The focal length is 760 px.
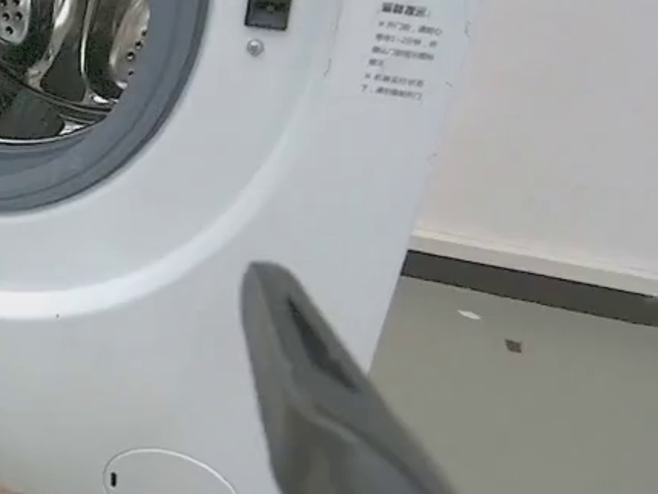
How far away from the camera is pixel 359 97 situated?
1.367 feet

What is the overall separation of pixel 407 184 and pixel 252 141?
0.089 meters

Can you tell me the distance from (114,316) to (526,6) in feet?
2.012

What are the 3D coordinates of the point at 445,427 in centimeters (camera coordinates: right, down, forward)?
(11.7, 19.3, 88.6)

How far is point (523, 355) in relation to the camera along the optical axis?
1020 mm

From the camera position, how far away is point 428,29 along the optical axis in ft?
1.302

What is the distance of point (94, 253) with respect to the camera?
50.4cm

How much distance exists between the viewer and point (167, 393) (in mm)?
546

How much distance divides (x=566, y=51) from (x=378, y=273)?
21.93 inches

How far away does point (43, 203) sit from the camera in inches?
19.20

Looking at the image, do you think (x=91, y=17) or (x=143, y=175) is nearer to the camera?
(x=143, y=175)

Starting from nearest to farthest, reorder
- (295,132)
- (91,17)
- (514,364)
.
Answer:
(295,132) < (91,17) < (514,364)

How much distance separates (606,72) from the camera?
94.7 centimetres

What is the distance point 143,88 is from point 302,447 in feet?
1.243

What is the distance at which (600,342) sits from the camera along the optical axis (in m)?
1.074

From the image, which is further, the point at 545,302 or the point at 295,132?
the point at 545,302

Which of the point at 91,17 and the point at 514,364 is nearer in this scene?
the point at 91,17

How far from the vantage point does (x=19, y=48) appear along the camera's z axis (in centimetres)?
82.1

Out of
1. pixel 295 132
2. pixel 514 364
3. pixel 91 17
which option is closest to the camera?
pixel 295 132

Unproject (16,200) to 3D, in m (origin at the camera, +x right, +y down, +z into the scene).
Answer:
(-0.210, -0.033, 0.486)

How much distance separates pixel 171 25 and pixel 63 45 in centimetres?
46.7

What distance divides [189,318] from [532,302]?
0.703 m

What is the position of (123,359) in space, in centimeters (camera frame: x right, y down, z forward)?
(-14.5, 8.3, 53.3)
